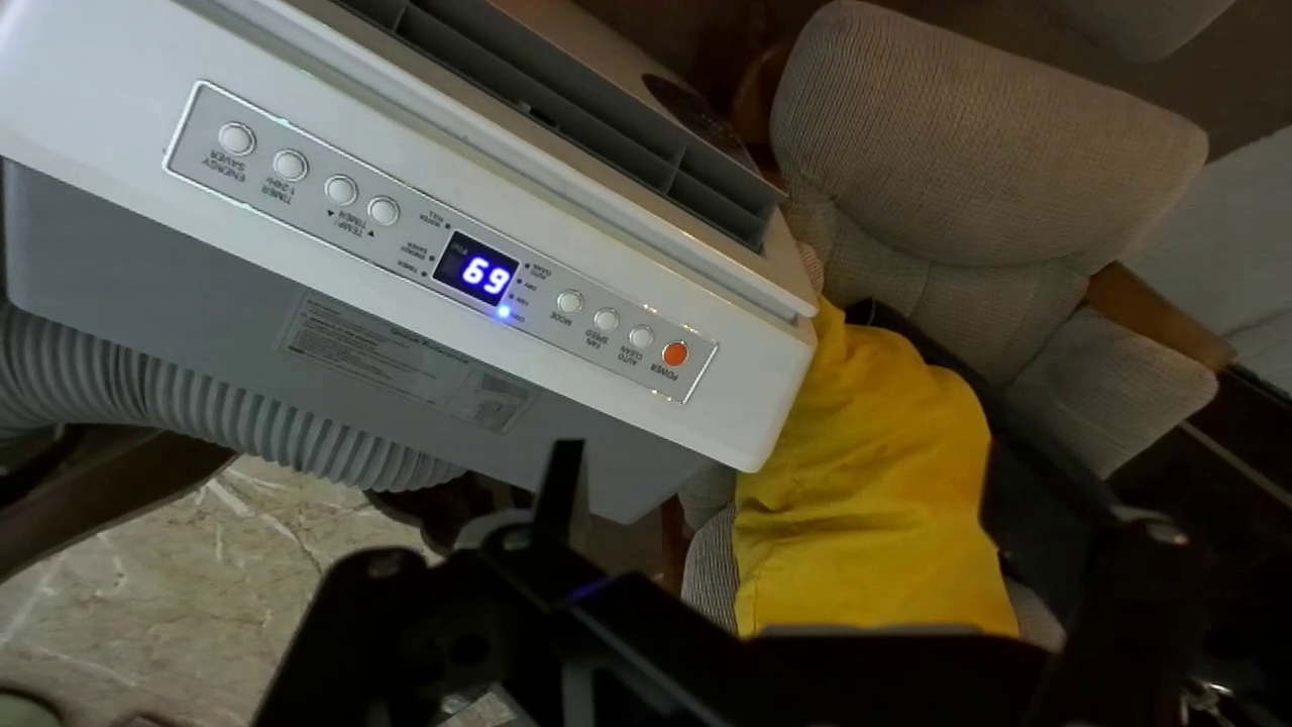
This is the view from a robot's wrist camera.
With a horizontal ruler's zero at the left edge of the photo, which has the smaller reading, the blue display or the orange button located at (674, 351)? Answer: the blue display
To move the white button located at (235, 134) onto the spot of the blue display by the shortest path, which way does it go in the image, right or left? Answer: right
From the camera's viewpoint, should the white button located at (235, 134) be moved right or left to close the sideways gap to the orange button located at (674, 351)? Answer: right
